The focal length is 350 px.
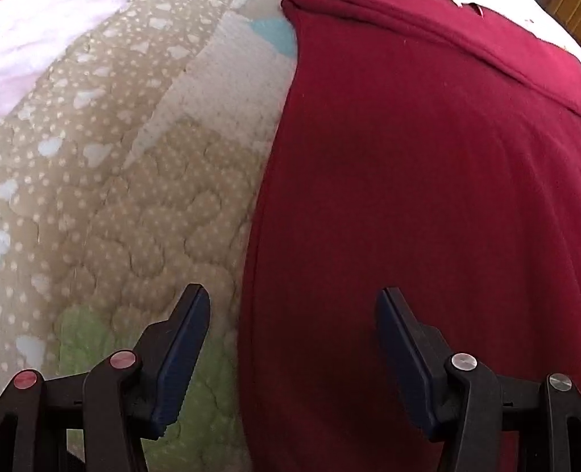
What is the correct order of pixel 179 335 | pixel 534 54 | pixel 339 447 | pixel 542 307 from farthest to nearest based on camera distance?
pixel 534 54 > pixel 542 307 > pixel 339 447 > pixel 179 335

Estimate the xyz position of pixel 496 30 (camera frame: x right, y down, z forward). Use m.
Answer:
(0.269, -0.260, 0.337)

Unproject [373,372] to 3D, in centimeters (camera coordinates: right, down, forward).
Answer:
(3.5, 5.8, 13.7)

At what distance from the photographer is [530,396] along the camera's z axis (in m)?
0.07

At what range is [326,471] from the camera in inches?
4.52

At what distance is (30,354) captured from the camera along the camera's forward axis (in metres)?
0.12

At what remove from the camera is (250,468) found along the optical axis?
4.82 inches

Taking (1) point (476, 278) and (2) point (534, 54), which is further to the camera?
(2) point (534, 54)

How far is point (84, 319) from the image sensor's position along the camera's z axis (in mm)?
131

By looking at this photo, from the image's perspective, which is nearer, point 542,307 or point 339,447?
point 339,447

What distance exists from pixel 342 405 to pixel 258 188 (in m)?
0.11

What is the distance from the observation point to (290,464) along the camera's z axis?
116 millimetres

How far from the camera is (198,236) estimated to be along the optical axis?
0.523 feet

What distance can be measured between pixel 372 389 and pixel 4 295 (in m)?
0.17

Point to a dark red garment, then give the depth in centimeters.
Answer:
[438,203], 18.7 centimeters

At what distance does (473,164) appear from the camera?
0.21m

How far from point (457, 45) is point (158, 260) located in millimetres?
333

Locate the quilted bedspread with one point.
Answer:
[114,191]

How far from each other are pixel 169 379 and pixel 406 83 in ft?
0.83
